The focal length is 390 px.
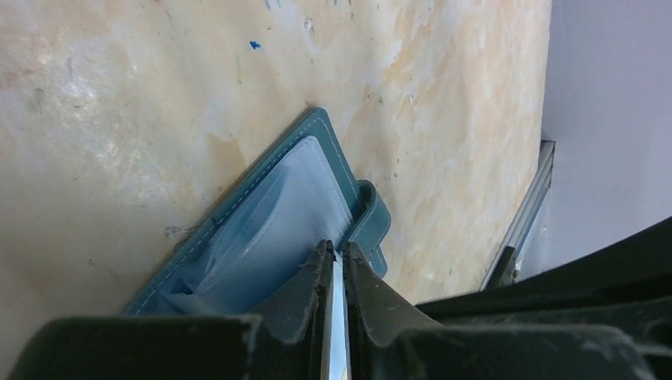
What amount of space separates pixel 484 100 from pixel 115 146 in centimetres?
27.1

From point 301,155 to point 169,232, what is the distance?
0.168ft

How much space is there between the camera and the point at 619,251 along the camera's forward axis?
14.0cm

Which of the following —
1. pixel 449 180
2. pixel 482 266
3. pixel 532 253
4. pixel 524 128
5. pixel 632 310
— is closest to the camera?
pixel 632 310

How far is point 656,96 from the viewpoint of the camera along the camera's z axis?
466 millimetres

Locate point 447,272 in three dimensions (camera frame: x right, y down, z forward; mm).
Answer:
(88, 65, 306)

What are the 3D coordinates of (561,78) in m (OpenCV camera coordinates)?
(0.295, -0.146, 0.511)

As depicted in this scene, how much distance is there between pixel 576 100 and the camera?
1.702 feet

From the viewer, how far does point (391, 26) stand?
0.176 meters

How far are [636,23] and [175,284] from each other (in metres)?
0.541

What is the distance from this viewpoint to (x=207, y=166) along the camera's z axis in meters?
0.114

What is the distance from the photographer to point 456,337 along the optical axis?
0.032 meters

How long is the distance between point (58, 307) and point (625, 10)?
1.843ft

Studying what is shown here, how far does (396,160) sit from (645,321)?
4.73 inches

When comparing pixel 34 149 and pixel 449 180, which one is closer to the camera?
pixel 34 149

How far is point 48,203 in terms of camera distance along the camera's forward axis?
0.273ft

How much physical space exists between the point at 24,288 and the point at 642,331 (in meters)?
0.170

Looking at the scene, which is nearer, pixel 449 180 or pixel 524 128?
pixel 449 180

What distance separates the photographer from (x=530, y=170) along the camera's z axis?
1.575 feet

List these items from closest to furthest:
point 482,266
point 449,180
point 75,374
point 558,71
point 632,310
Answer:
point 75,374 < point 632,310 < point 449,180 < point 482,266 < point 558,71

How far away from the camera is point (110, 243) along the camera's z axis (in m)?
0.095

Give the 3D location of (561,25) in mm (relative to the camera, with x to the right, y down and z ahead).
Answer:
(272, -198, 471)

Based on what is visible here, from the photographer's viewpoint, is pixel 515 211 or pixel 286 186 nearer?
pixel 286 186
